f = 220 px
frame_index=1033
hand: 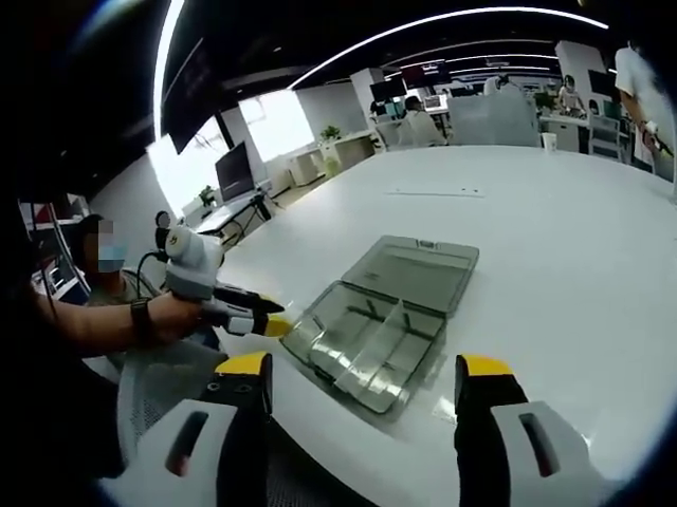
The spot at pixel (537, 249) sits 27.1 cm from the camera.
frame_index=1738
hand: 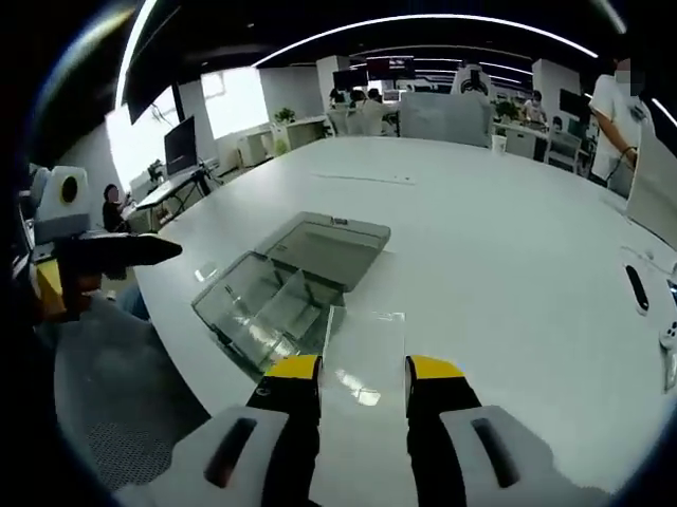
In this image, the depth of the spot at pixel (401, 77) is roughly 222.6 cm.
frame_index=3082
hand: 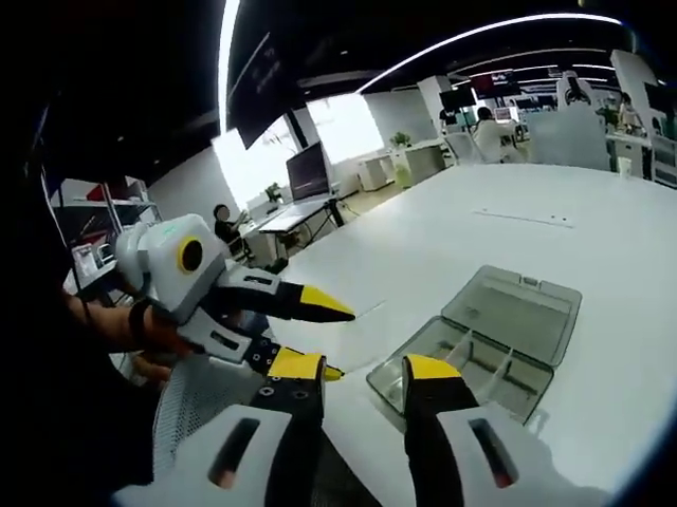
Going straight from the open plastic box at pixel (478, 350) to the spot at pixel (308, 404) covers 22.0 cm.
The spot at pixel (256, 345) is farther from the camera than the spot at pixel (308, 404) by 7.2 cm.
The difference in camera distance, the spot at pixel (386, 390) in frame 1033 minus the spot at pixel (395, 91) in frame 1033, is -291.5 cm.
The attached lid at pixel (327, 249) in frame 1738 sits 29.7 cm from the camera.
